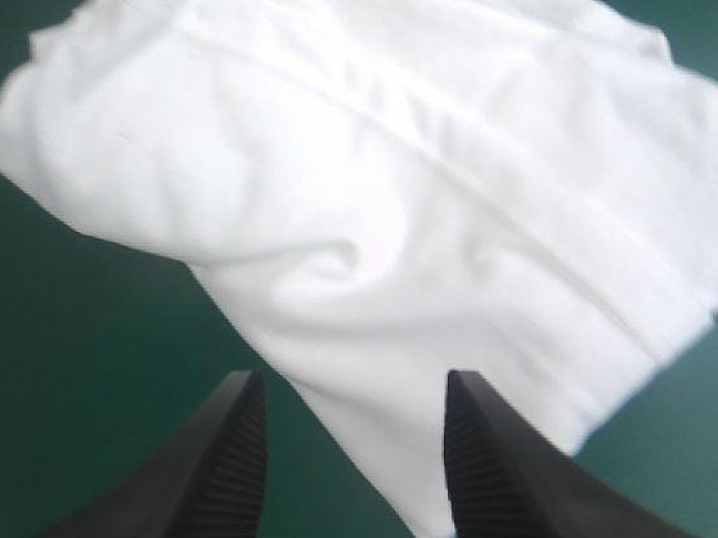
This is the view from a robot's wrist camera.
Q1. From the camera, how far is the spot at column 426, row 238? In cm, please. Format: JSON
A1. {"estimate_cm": 25.4}

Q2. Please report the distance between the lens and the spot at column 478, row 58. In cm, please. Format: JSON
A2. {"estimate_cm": 25.3}

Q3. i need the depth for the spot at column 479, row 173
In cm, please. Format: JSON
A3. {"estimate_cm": 24.9}

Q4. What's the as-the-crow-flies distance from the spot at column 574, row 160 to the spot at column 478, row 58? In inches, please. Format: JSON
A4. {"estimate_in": 2.2}

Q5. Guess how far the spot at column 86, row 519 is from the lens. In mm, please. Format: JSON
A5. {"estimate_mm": 73}

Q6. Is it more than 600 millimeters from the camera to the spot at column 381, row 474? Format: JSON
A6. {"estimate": false}

